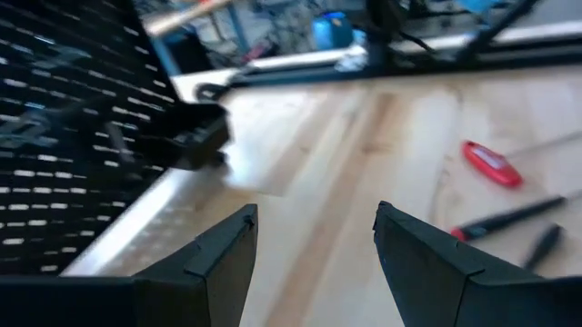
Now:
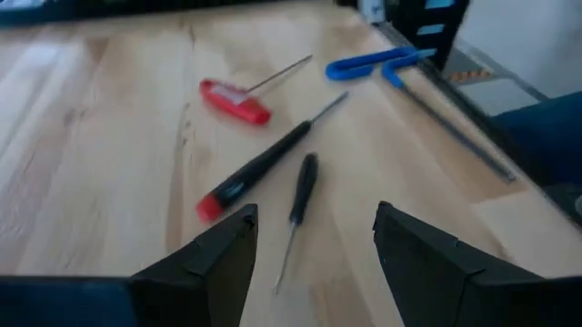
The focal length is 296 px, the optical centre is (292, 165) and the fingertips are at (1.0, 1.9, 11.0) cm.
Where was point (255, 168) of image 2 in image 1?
[496, 220]
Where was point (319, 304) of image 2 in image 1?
out of view
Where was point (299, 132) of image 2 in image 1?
[550, 203]
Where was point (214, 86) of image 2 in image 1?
[474, 148]
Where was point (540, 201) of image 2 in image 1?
out of view
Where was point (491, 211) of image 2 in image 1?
out of view
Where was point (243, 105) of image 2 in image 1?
[497, 169]
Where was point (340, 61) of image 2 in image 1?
out of view
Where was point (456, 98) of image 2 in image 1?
out of view
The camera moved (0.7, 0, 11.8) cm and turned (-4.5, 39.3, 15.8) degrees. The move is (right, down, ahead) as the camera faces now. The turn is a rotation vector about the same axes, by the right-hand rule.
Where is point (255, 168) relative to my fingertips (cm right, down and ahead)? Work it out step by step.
In image 1: (496, 220)
Lens distortion: small, but the parallax is too slight for a reliable depth
Depth ≈ 19.5 cm
Right of the camera = (x - centre x) · depth / focal length = (255 - 292) · 19.5 / 296 = -2.4 cm
Down from the camera = (y - centre y) · depth / focal length = (168 - 165) · 19.5 / 296 = 0.2 cm
Offset = (right, down, depth) - fingertips = (-2.4, 0.2, 19.5) - (1.0, 1.9, 11.0) = (-3.4, -1.7, 8.5) cm
Would the fingertips close on that exact spot? no
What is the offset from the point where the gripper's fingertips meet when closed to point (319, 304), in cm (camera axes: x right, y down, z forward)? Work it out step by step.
In image 1: out of view, so can't triangulate
Depth ≈ 14.6 cm
Right of the camera = (x - centre x) · depth / focal length = (319 - 292) · 14.6 / 296 = 1.3 cm
Down from the camera = (y - centre y) · depth / focal length = (304 - 165) · 14.6 / 296 = 6.9 cm
Offset = (right, down, depth) - fingertips = (1.3, 6.9, 14.6) - (1.0, 1.9, 11.0) = (0.3, 5.0, 3.6) cm
Would the fingertips close on that exact spot? no
